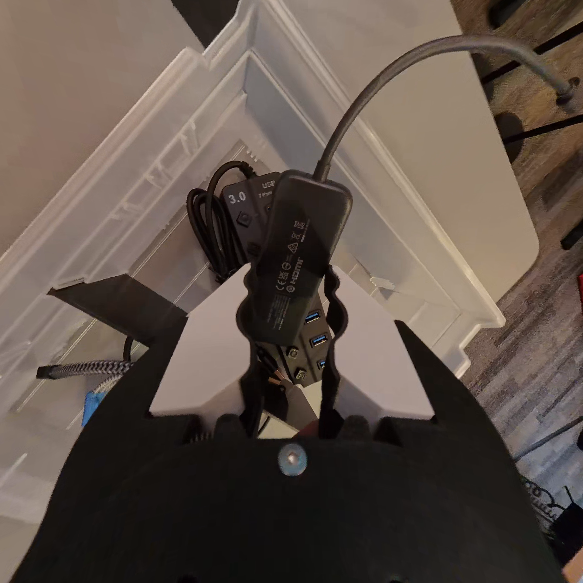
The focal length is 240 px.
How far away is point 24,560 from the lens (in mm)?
40

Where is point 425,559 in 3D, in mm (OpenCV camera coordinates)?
(21, 42, 38)

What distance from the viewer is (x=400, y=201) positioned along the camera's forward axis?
124mm

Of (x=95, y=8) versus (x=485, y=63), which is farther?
(x=485, y=63)

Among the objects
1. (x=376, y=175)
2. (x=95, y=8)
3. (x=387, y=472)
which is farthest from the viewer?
(x=95, y=8)

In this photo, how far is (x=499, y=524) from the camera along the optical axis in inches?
1.76

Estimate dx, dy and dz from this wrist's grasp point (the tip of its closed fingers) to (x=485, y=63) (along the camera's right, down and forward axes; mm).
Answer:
(839, -973, 908)

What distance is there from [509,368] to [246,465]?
221.9cm

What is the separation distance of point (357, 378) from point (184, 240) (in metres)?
0.167

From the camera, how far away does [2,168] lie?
15.0 cm

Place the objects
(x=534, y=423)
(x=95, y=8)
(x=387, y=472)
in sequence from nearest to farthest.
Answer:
(x=387, y=472) < (x=95, y=8) < (x=534, y=423)

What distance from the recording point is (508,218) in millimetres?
275

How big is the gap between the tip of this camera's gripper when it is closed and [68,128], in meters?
0.166

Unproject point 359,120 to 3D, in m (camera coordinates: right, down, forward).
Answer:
(0.029, -0.072, 0.103)

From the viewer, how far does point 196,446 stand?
0.169 feet

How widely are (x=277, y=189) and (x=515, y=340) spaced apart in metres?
2.107

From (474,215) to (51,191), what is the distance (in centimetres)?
36.5

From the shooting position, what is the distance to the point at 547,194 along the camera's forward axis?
4.481 feet

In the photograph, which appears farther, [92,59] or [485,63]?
[485,63]

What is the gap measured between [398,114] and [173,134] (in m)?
0.198

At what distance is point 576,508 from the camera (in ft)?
2.881

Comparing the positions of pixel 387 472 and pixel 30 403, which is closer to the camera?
pixel 387 472

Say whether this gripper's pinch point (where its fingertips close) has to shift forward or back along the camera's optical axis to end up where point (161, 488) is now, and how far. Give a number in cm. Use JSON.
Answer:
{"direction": "back", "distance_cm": 10.7}

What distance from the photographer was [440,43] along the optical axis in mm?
93

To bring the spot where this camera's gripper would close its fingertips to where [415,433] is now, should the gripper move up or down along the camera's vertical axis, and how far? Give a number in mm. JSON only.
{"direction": "down", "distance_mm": 48}

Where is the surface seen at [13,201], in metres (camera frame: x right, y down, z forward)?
(-0.176, -0.057, 0.155)

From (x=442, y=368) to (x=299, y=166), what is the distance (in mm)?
157
